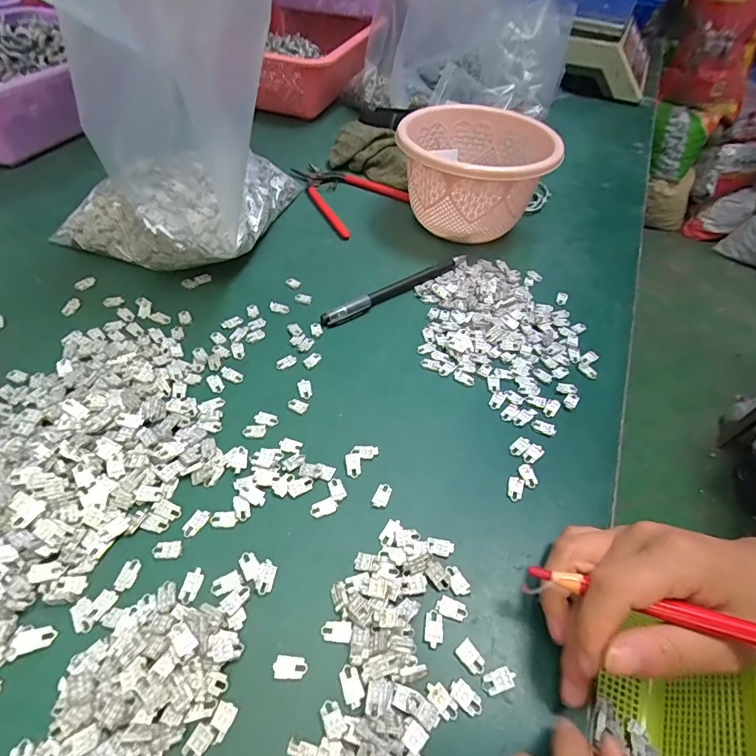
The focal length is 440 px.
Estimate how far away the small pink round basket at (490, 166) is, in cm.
43.1
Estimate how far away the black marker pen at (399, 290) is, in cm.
37.7
